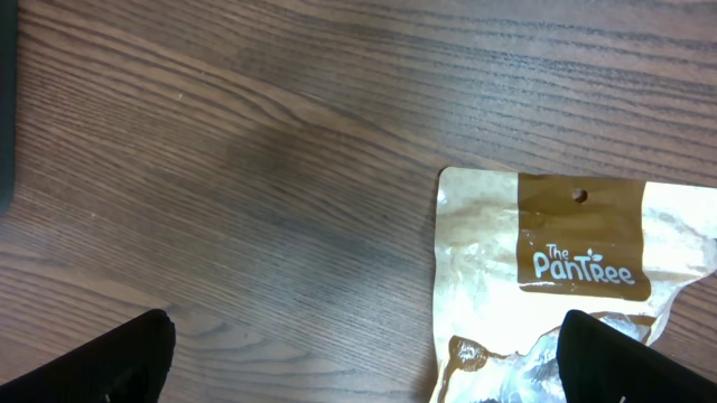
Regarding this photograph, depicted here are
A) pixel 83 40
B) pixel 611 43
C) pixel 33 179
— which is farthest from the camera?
pixel 33 179

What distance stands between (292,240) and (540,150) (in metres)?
0.154

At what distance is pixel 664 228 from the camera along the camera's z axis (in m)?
0.205

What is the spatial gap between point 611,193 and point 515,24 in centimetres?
10.7

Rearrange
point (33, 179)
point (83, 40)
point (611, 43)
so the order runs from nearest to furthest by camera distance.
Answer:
point (611, 43)
point (83, 40)
point (33, 179)

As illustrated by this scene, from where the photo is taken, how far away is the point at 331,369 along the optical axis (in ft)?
0.830

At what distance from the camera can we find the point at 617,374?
0.240 feet

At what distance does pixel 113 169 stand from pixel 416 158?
0.616 feet

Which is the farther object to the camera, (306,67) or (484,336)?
(484,336)

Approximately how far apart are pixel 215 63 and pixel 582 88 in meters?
0.200

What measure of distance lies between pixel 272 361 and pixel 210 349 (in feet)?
0.151

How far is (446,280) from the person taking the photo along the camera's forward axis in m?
0.226

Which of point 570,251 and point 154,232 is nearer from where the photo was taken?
point 570,251

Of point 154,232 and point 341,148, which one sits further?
point 154,232

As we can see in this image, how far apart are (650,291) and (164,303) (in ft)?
1.024

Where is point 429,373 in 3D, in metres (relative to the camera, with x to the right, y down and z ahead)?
(0.047, 0.116, 0.246)

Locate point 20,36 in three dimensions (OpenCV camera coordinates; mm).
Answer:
(-197, -96, 209)

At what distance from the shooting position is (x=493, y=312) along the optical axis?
23.0cm

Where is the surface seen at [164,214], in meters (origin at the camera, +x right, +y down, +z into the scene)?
(-0.126, 0.008, 0.232)

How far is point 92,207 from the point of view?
235 mm

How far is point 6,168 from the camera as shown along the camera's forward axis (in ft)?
0.756

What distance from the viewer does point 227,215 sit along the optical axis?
0.748 feet

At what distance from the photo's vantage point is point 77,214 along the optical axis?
238 mm
